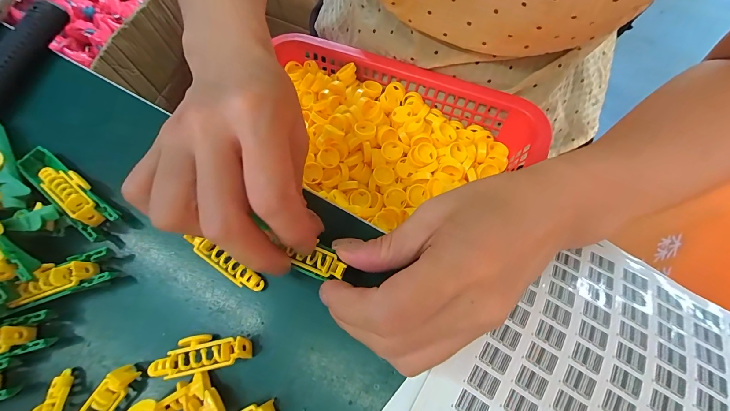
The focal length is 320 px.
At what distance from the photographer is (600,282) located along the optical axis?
0.191m

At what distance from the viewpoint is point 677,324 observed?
0.182 m

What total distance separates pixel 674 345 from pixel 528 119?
0.178 m

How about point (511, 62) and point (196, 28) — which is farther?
point (511, 62)

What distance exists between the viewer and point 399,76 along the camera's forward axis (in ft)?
0.999

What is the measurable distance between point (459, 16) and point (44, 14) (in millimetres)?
294

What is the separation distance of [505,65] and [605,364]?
0.236 meters

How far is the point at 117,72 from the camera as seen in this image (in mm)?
596

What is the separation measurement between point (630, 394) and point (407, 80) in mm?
273

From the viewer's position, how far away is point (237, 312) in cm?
17.6

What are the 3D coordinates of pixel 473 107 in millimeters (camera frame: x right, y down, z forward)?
(99, -90, 294)

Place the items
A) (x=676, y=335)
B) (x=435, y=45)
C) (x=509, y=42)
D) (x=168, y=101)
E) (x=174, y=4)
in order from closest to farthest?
(x=676, y=335) → (x=509, y=42) → (x=435, y=45) → (x=174, y=4) → (x=168, y=101)

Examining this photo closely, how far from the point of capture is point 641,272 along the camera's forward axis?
0.656 feet

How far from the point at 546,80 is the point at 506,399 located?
0.254m

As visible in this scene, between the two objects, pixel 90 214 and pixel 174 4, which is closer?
pixel 90 214

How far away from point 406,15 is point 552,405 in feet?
0.901

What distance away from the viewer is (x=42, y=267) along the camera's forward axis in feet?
0.556

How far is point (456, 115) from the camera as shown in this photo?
1.000ft

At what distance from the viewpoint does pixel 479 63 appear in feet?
0.916

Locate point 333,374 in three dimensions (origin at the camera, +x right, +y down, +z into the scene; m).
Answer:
(-0.017, 0.088, 0.166)

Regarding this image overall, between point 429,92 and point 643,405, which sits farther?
point 429,92

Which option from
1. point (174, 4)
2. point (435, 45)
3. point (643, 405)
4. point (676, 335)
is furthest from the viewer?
point (174, 4)

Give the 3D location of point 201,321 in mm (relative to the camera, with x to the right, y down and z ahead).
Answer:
(-90, 64, 175)
